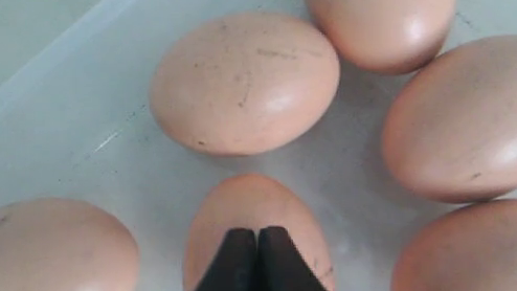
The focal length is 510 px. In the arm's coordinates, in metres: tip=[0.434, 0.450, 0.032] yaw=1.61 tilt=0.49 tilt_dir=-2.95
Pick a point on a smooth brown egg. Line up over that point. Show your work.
Smooth brown egg: pixel (489, 286)
Where the gripper would land: (263, 246)
Gap right in the image ≈ 0.054 m
Gap up in the image ≈ -0.003 m
Image right, in the arm's axes = (cos(yaw), sin(yaw)) = (cos(1.61), sin(1.61)) = (-0.039, 0.999)
Image up, in the arm's axes = (-sin(yaw), cos(yaw)) = (-0.999, -0.039)
Move = gap right * image right + gap up * image up = 0.054 * (-0.039, 0.999) + (-0.003) * (-0.999, -0.039) = (0.001, 0.054) m
New position = tip + move = (0.434, 0.450) + (0.001, 0.054) = (0.435, 0.504) m
Length of the move = sqrt(0.001^2 + 0.054^2) = 0.054 m
Lined up to begin with (within 0.02 m)? 0.054 >= 0.02, so no
